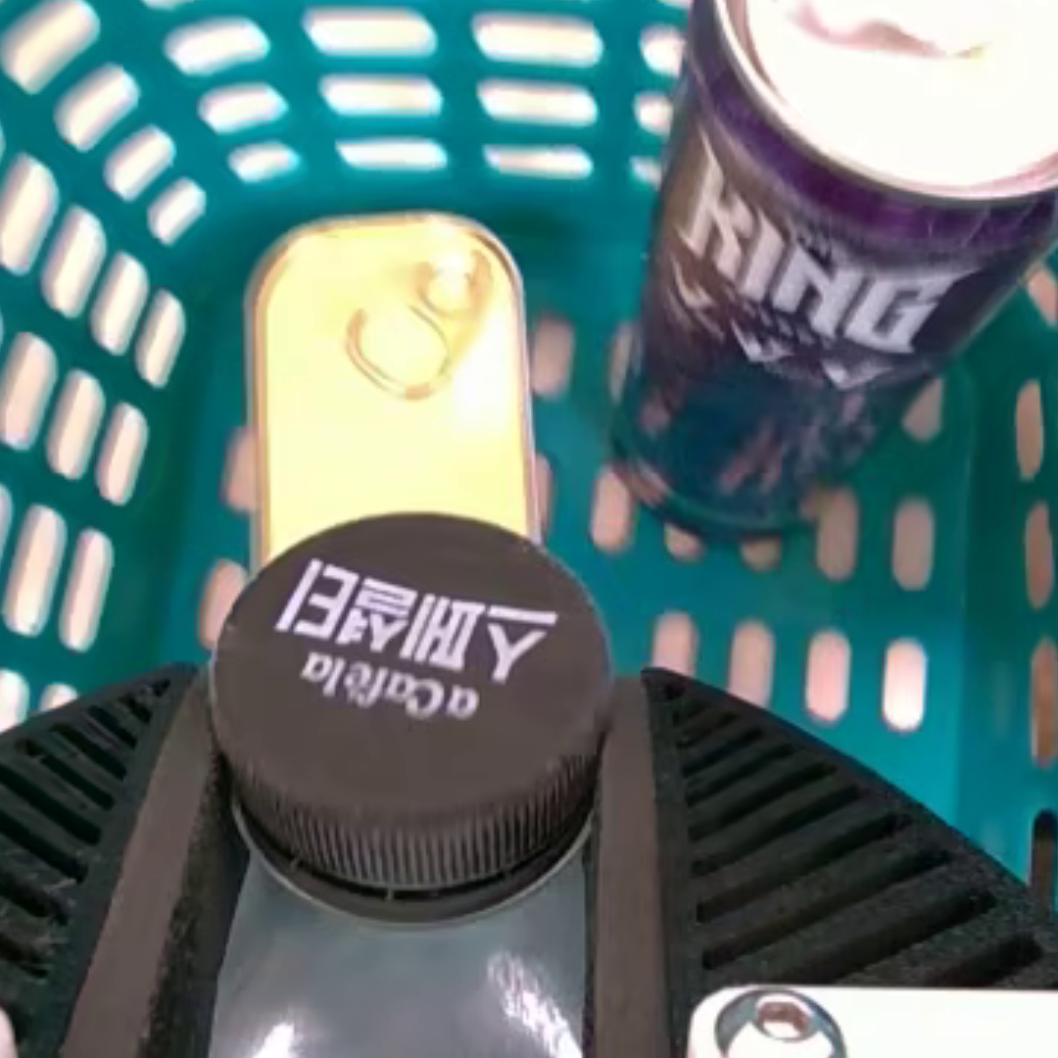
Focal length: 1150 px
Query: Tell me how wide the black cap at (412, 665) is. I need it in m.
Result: It measures about 0.037 m.
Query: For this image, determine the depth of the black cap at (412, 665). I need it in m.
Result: Roughly 0.112 m.
